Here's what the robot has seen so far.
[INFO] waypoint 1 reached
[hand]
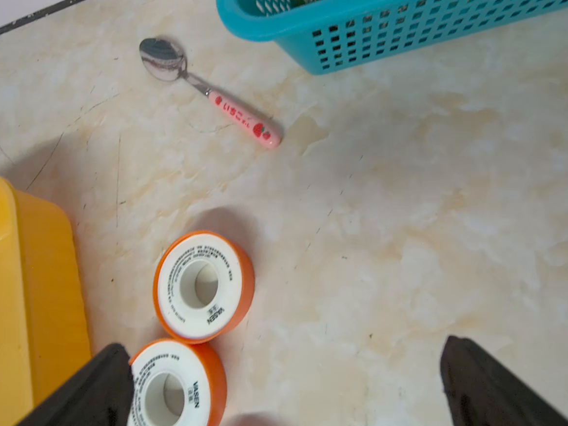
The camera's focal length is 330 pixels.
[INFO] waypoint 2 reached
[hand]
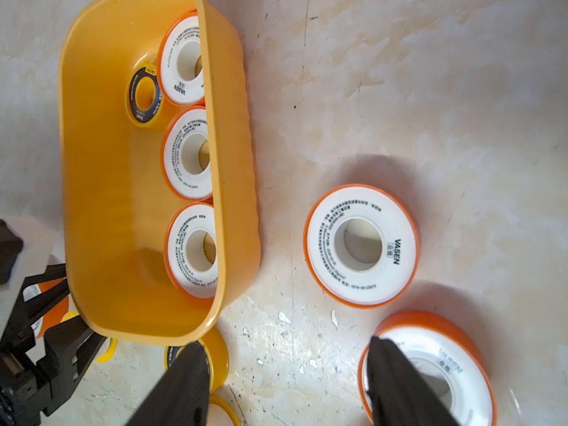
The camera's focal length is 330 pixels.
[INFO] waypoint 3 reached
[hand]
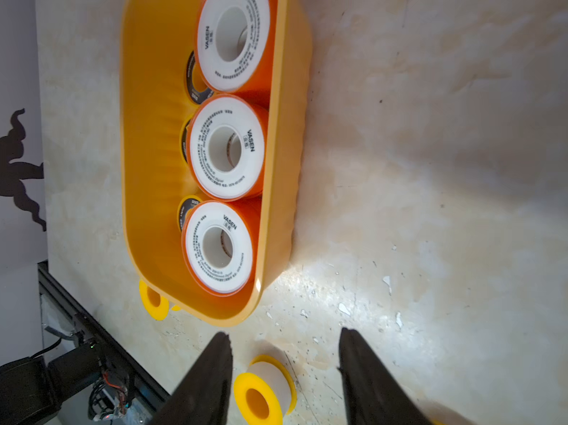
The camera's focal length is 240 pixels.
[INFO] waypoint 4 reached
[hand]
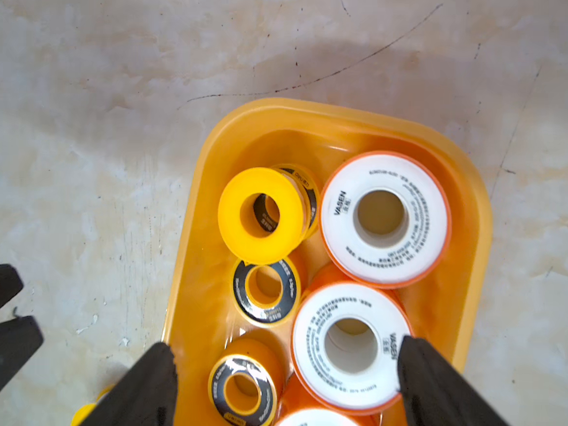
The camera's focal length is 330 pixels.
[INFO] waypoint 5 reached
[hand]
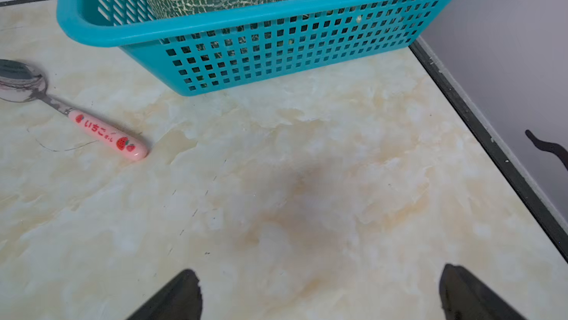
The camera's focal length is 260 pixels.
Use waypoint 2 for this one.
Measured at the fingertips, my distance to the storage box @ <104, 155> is 11 inches.
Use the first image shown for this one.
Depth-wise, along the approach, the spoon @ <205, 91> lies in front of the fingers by 10 inches.
